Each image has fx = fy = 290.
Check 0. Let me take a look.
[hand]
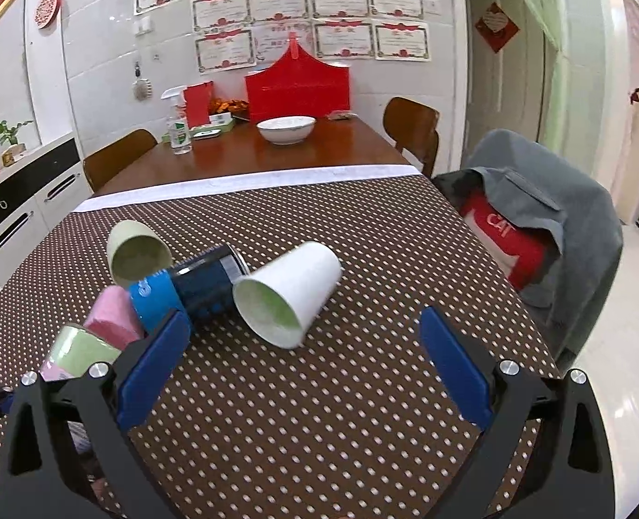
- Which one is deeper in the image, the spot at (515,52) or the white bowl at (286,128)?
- The spot at (515,52)
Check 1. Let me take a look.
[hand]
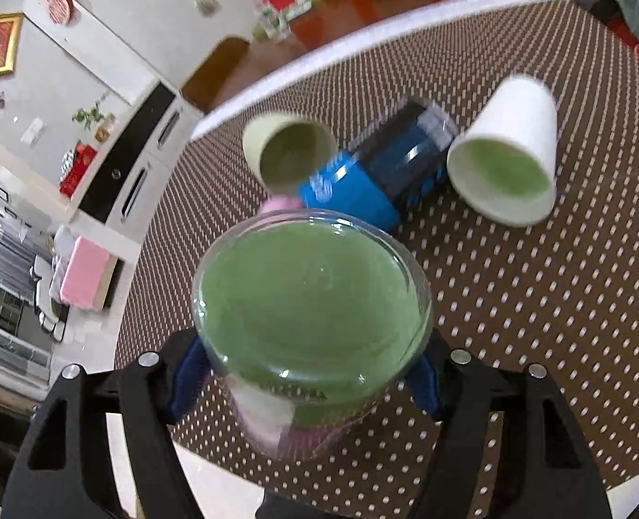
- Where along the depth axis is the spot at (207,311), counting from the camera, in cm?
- 7.9 centimetres
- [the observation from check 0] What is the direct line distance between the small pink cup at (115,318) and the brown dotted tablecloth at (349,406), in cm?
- 21.2 centimetres
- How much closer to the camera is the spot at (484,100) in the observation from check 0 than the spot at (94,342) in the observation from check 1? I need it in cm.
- 39.8 centimetres
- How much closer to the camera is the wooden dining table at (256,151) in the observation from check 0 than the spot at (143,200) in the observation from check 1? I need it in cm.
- 40.4 centimetres
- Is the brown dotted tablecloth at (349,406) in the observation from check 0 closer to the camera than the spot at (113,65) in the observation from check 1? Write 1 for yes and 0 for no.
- 1
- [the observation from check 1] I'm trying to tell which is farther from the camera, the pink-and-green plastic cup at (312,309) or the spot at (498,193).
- The spot at (498,193)
